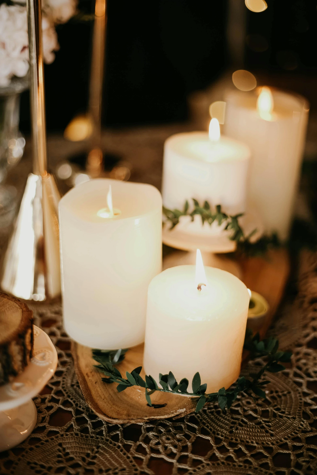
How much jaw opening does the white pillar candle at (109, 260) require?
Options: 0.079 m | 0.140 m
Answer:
0.079 m
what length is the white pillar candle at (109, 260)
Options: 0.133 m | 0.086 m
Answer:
0.133 m
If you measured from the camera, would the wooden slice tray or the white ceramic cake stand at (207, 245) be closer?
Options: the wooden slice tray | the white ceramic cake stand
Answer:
the wooden slice tray
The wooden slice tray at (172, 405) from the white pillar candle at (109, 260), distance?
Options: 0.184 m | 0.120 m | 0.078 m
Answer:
0.120 m
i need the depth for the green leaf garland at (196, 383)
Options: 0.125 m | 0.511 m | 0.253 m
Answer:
0.511 m
